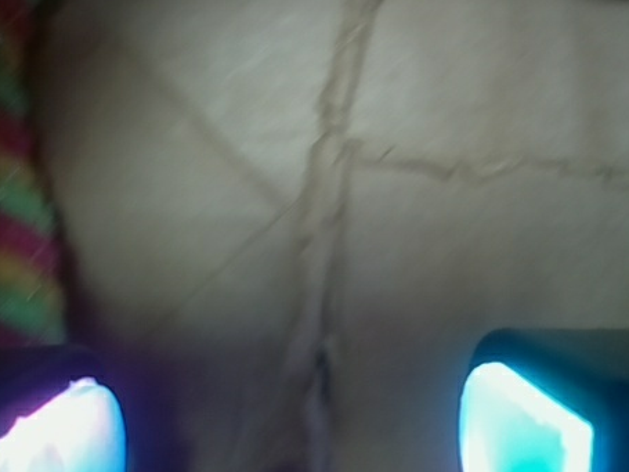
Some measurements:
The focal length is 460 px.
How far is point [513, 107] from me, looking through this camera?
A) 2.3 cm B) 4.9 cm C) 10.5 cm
C

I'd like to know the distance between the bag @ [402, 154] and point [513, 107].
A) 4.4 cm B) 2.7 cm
B

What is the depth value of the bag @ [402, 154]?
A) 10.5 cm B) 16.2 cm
A

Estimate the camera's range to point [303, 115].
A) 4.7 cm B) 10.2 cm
B

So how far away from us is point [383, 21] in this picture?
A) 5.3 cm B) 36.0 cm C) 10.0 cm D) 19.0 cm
C

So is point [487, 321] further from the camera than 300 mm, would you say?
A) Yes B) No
B

